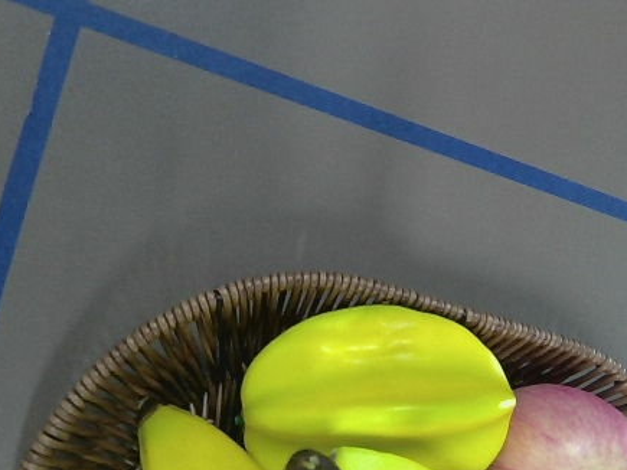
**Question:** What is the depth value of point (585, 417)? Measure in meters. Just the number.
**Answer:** 0.255

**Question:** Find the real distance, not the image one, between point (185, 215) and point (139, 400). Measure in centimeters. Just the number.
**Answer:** 7.7

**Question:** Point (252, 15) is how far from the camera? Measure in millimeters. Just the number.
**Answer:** 289

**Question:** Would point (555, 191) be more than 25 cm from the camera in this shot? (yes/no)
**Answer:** yes

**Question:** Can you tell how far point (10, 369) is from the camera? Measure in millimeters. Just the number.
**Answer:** 248

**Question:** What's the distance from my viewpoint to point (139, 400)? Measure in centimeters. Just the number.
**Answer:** 24.6

